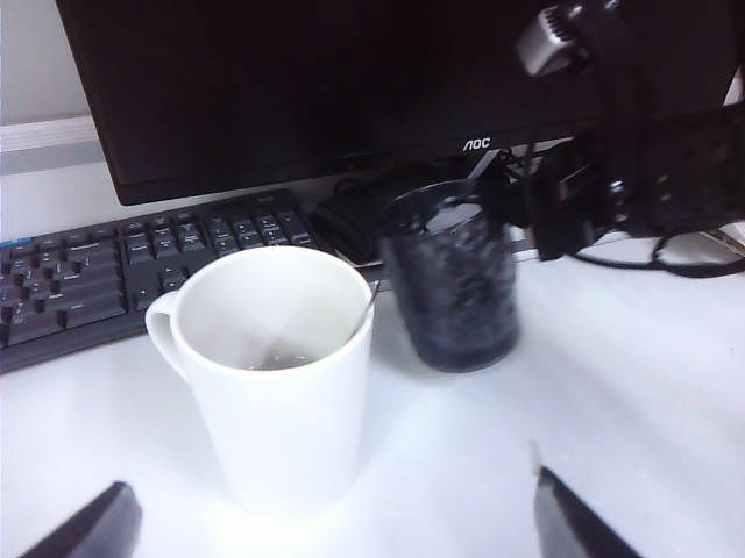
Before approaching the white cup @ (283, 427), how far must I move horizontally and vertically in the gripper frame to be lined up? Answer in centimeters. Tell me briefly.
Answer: Move 3.2 cm left and 7.8 cm down.
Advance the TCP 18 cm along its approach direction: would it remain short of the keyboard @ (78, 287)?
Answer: Yes
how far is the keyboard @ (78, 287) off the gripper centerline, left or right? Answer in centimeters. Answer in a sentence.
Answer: The sideways correction needed to align the end effector with the keyboard @ (78, 287) is 20.9 cm left.
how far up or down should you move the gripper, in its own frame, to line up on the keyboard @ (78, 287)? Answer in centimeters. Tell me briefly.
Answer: You'd move 10.8 cm down.
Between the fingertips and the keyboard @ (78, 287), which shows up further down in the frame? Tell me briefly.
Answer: In the frame, the fingertips appear further down.
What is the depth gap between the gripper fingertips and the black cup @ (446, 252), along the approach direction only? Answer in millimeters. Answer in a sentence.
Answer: Depth-wise, along the approach, the black cup @ (446, 252) lies in front of the fingers by 190 mm.
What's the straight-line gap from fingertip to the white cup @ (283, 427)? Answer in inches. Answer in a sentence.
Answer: The separation between the fingertips and the white cup @ (283, 427) measures 5.0 in.
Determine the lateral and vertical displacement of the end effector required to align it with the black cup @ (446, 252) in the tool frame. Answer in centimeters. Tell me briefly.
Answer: It's 4.2 cm right and 4.5 cm down.
